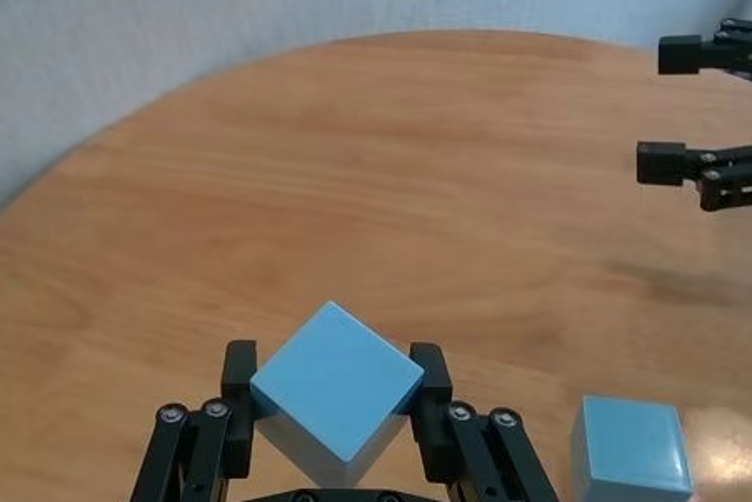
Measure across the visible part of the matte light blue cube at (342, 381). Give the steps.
Real size ≈ 4.0 cm
Edge pixels: (285, 455), (379, 335)
Size in the image = √((379 − 285)² + (455 − 335)²) = 152 px
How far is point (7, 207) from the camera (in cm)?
44.4
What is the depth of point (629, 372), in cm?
29.8
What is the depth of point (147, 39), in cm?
48.7
